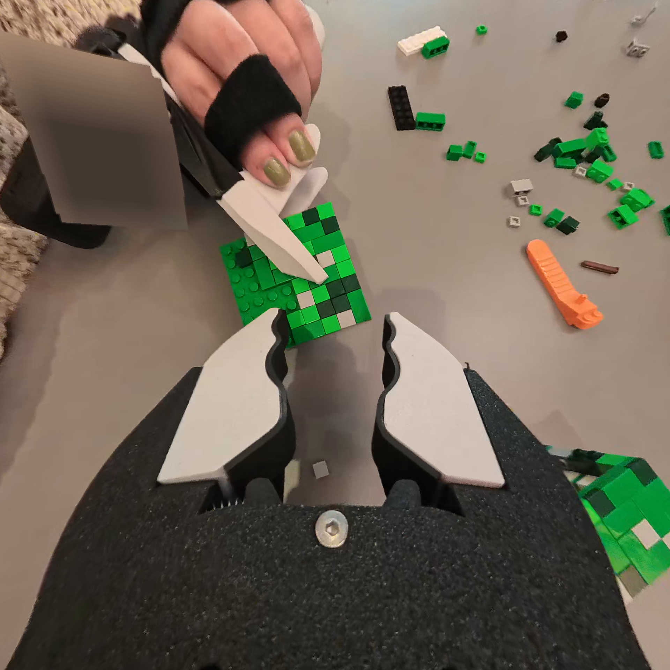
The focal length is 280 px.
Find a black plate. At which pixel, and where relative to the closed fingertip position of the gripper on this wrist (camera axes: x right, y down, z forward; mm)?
(400, 106), offset (57, -189, 102)

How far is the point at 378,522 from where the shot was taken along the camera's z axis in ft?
0.165

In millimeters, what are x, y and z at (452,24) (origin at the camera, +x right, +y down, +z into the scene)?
(119, -314, 284)

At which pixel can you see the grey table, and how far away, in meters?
(452, 235), 0.219 meters

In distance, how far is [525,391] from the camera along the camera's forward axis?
188 millimetres

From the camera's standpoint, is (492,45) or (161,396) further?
(492,45)

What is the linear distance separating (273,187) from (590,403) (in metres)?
0.237

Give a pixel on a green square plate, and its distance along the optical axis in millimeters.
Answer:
(316, 327), 140 millimeters

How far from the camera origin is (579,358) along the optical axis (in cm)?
19.5

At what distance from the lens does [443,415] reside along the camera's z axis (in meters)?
0.076

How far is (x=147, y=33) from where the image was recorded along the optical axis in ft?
0.420

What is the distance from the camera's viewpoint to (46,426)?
17.2cm

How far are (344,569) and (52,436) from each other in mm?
216

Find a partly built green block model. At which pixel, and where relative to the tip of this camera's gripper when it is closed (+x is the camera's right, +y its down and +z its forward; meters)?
(634, 508), offset (0.119, 0.078, -0.032)

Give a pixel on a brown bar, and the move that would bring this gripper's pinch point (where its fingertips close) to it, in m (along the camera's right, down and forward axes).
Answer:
[600,267], offset (0.198, -0.040, 0.066)

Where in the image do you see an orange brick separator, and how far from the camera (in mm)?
(558, 290), 202 mm

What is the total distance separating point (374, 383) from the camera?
0.612 feet

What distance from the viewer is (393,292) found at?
0.205m

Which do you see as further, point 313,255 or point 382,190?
point 382,190

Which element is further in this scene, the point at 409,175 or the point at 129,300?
the point at 409,175

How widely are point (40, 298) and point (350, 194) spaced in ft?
0.773

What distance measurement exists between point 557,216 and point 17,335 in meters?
0.394

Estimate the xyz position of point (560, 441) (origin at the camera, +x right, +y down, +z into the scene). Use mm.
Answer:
(144, 68, 180)
